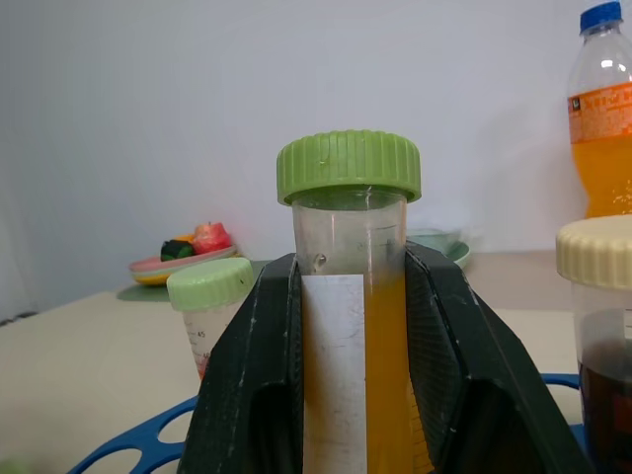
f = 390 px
The yellow test tube near (380,325) — depth? Measure in cm. Tell me briefly. -> Looks like 8.2 cm.
How far away from the viewer does the point at (300,276) sit? Measure in cm. Tell me briefly. -> Maybe 8.6 cm.
Please report the distance between the lens and the green cap near (348,166). Measure in cm. Answer in a sentence. -> The depth is 7.7 cm.
What is the true 3D distance from the green cap near (348,166) to the yellow test tube near (380,325)? Measure in cm. Tell me briefly. -> Somewhere around 3.3 cm.
How far is the point at (534,368) from me, looking through this camera? Measure in cm. Tell me briefly. -> Estimated at 6.0 cm.
From the camera's point of view, which is nearer: the point at (108,182) or the point at (362,441)? Answer in a sentence. -> The point at (362,441) is nearer the lens.
Depth-wise, the point at (296,435) or the point at (311,239): which comes first? Tell me briefly. -> The point at (296,435).
Estimate how far from the lens the point at (299,307) is. Measure in cm. Answer in a sentence. -> It's roughly 7.8 cm from the lens.
